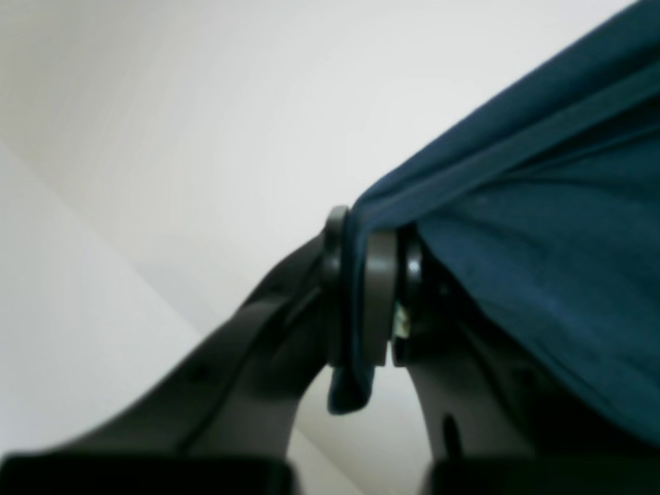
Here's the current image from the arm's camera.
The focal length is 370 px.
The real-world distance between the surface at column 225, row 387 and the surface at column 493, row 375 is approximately 1.8 inches.
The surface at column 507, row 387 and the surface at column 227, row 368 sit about 1.8 inches from each other.
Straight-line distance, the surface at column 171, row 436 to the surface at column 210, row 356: 0.6 inches.
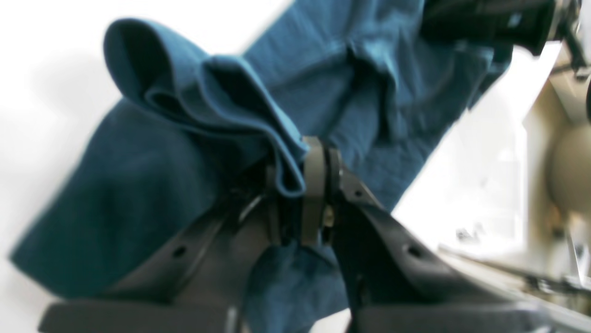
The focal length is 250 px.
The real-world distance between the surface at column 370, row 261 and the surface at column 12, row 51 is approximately 8.1 inches.
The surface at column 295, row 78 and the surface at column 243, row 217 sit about 4.3 inches from each other.
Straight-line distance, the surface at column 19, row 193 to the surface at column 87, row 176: 1.8 inches.
